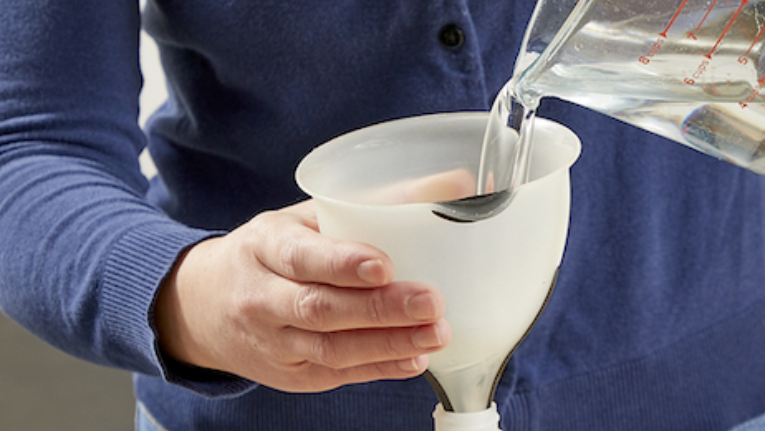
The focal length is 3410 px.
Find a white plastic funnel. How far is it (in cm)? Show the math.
Pixel: (449, 246)
Edge pixels: (373, 126), (524, 334)
Apparent size = sqrt((524 - 373)^2 + (334 - 126)^2) = 257 px
Actual size: about 10.8 cm
Distance from the camera = focal length * actual size / apparent size = 3410 * 10.8 / 257 = 143.3 cm
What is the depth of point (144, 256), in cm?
159.2
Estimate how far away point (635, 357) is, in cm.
180.7
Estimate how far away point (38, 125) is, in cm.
169.3
